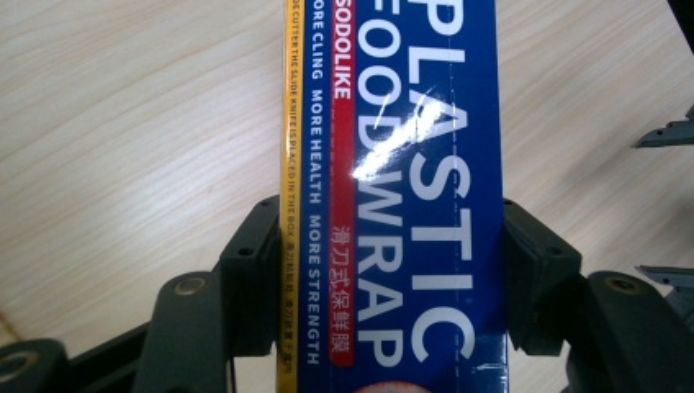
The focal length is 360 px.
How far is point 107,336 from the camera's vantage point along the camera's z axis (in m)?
0.22

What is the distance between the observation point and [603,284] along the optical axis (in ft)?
0.23

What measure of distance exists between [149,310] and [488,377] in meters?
0.22

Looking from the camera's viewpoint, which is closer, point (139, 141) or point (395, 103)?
point (395, 103)

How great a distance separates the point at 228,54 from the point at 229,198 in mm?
96

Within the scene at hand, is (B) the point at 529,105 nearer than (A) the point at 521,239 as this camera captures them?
No

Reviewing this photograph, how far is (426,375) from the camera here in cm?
8.3

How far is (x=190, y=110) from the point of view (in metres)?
0.23

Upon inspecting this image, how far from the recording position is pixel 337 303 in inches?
3.35

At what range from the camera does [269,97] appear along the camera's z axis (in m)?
0.24

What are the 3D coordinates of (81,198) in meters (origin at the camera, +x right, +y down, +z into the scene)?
(-0.163, 0.002, 0.217)

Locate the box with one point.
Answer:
(393,203)

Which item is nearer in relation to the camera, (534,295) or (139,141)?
(534,295)

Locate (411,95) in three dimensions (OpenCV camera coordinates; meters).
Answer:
(0.017, -0.026, 0.091)

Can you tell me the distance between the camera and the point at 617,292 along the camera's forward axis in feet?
0.22

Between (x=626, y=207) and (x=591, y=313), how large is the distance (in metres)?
0.31

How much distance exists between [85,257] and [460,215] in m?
0.23

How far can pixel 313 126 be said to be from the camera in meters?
0.09
